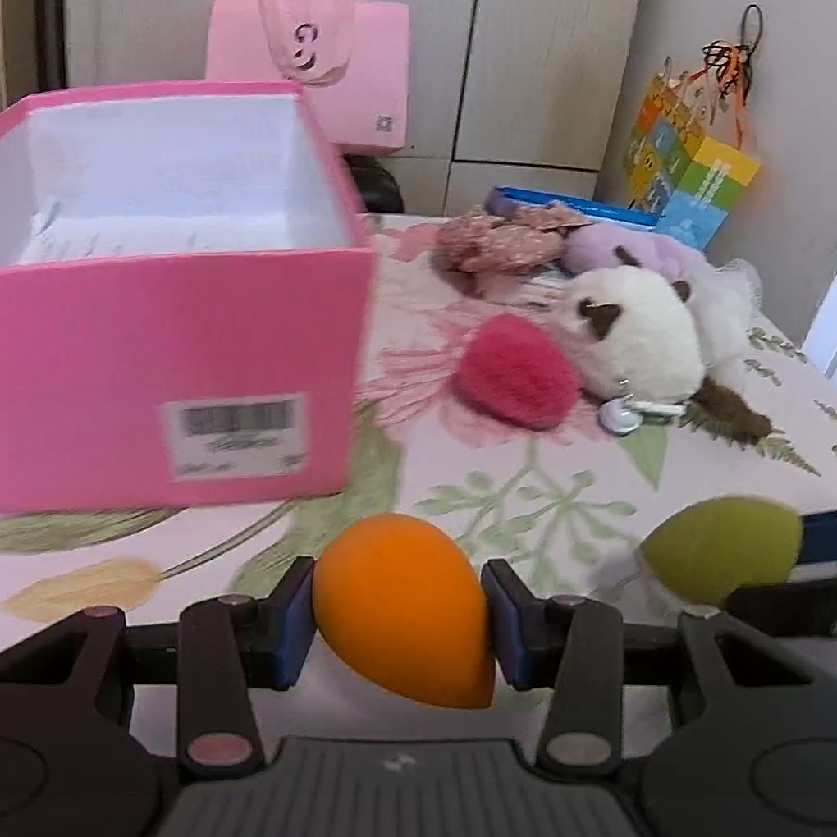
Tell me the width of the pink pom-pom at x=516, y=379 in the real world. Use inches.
I'd say 2.4 in.

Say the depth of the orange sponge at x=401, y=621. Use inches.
Estimated at 5.0 in.

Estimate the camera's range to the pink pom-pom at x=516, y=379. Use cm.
Its depth is about 27.7 cm.

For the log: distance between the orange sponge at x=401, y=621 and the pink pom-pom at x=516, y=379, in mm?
Around 173 mm, point to point.

